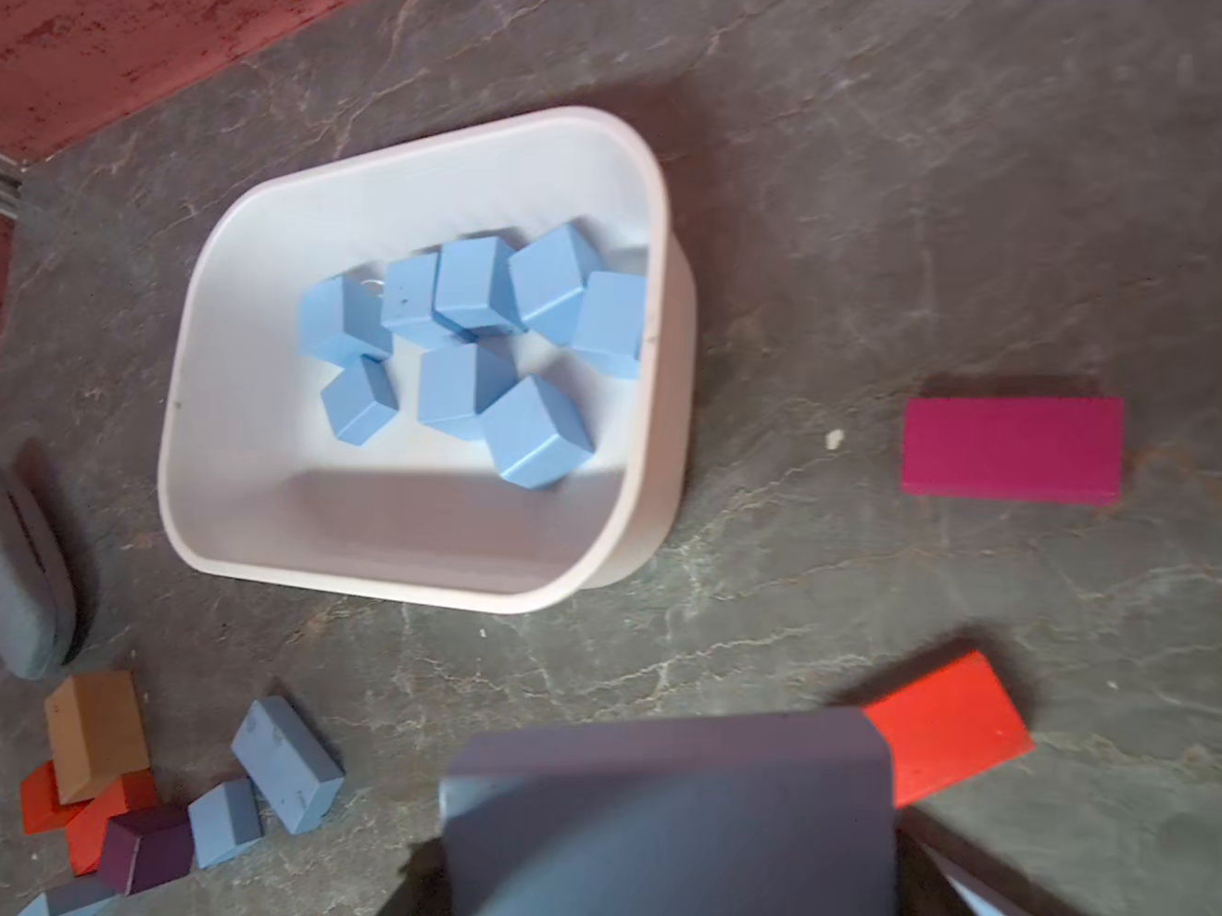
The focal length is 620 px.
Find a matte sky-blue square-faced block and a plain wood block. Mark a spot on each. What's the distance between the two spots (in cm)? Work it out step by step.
Matte sky-blue square-faced block: at (552, 266), depth ≈ 25.1 cm
Plain wood block: at (94, 713), depth ≈ 35.1 cm
Difference in the image plane ≈ 33.9 cm
Depth difference = 35.1 - 25.1 = 10.0 cm
Total distance = sqrt(difference in the image plane^2 + depth difference^2) = sqrt(33.9^2 + 10.0^2) = 35.3 cm
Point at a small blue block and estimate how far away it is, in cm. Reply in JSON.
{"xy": [534, 428], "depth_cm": 24.4}
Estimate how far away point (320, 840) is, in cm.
30.3
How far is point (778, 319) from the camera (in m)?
0.245
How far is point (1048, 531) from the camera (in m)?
0.200
